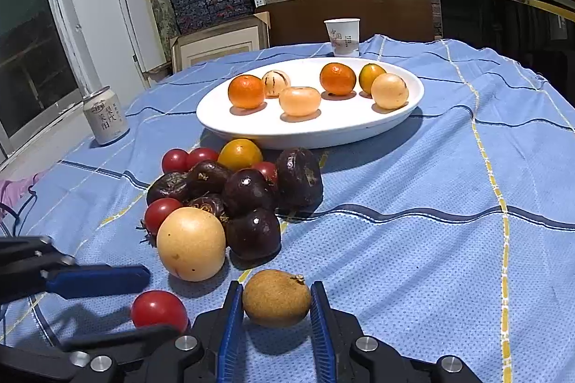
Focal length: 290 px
- In a top-to-bottom list of what's in the photo, would the paper cup be placed after the brown fruit at x=276, y=298?
- No.
- If the robot collected items in top-down order as shown in the photo, which of the paper cup or the brown fruit at x=276, y=298 would be collected earlier?
- The paper cup.
